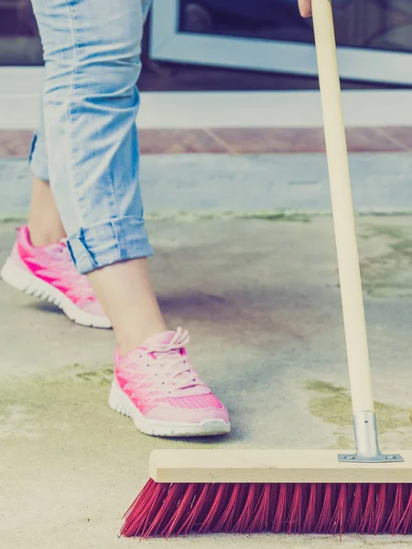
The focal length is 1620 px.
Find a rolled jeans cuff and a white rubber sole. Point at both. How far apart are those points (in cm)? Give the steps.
Rolled jeans cuff: pixel (109, 243), depth ≈ 320.6 cm
White rubber sole: pixel (163, 425), depth ≈ 306.8 cm
Difference in the image plane ≈ 36.6 cm
Depth difference = 320.6 − 306.8 = 13.8 cm
Straight-line distance = √(difference in the image plane² + depth difference²) = √(36.6² + 13.8²) = 39.1 cm
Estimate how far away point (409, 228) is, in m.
4.641
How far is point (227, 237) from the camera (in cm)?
452.1
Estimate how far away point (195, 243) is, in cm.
444.5
